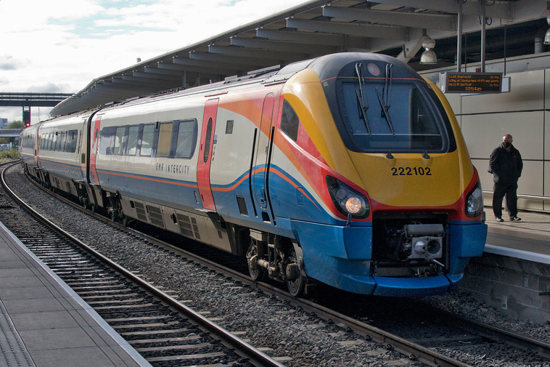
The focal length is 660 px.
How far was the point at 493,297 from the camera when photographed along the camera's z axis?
828 cm

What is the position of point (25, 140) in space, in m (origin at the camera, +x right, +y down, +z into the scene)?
(-14.48, -2.48, 38.01)

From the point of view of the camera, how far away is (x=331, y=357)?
6151 mm

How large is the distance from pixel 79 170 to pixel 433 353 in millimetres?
15456

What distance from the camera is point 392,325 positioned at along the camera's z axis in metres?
7.41

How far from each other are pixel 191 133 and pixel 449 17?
6402 mm

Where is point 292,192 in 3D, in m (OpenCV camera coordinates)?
(0.20, 0.10, 7.52)

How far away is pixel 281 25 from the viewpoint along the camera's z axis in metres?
15.3

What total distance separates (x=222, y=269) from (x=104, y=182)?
24.3ft

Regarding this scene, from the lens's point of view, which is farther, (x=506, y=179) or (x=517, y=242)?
(x=506, y=179)

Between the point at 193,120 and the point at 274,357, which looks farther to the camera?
the point at 193,120

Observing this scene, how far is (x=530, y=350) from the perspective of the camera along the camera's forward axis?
21.1ft

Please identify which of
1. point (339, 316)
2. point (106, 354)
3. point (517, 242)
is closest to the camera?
point (106, 354)

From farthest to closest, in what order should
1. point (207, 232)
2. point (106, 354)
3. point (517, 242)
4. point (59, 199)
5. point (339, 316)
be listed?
point (59, 199), point (207, 232), point (517, 242), point (339, 316), point (106, 354)

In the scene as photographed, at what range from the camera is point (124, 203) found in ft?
50.8

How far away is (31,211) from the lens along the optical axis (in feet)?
64.1

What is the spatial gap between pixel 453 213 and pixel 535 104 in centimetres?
688

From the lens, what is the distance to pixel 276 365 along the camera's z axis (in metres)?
5.67

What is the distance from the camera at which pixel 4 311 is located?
7134 mm

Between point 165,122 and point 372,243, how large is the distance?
6071mm

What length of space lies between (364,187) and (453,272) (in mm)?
1441

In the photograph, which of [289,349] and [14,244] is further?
[14,244]

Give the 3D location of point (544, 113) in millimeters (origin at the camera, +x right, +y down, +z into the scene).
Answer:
(5255, -1358, 12955)
